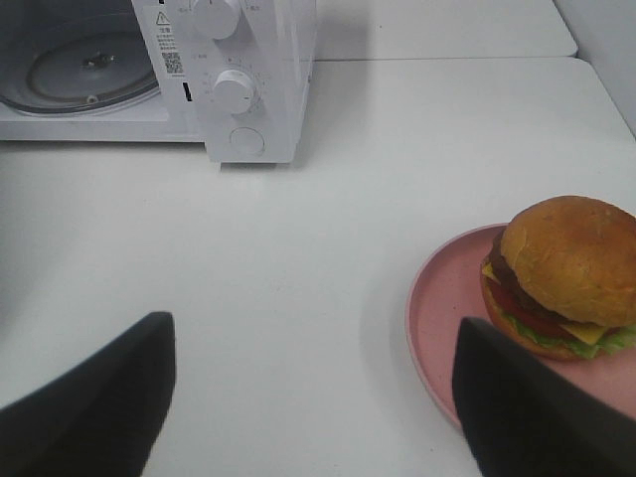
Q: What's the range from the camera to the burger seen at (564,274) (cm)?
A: 31.7 centimeters
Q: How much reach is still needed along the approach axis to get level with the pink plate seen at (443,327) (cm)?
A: 22.9 centimeters
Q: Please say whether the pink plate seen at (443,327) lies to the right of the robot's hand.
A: Yes
